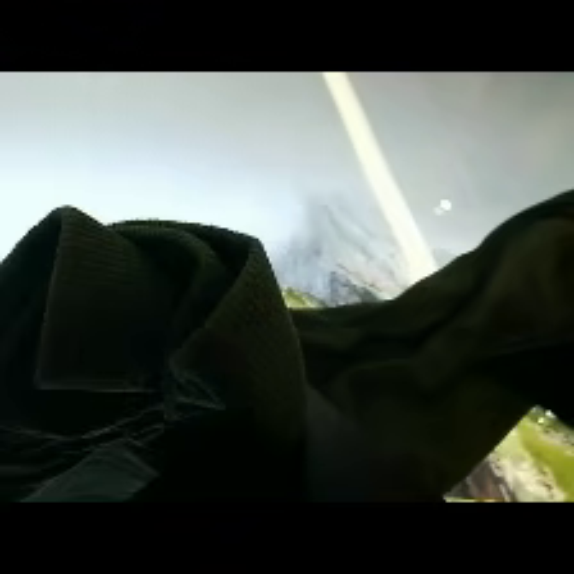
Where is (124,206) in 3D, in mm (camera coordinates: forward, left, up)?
(648, 150, 96)

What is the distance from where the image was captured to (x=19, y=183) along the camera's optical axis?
2.042 feet

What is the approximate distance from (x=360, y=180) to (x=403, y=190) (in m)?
0.061

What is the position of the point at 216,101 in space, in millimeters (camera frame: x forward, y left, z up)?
(767, 63, 245)

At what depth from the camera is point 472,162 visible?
0.858 metres

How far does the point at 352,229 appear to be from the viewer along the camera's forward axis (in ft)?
2.393

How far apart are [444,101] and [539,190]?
0.190m

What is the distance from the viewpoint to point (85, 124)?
0.689 m

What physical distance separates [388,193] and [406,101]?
0.610 feet

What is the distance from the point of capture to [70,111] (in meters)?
0.692

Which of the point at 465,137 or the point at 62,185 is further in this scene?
the point at 465,137

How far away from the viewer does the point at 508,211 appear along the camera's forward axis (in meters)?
0.831

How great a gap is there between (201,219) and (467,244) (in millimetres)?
342

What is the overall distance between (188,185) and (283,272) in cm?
14.6

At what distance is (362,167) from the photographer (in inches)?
30.97

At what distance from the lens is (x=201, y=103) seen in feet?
2.486

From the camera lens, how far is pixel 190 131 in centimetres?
73.0

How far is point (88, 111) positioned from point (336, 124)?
1.039 ft

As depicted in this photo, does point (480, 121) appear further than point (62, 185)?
Yes

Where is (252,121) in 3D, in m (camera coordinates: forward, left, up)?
(0.768, 0.019, 0.220)

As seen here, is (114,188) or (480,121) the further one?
(480,121)
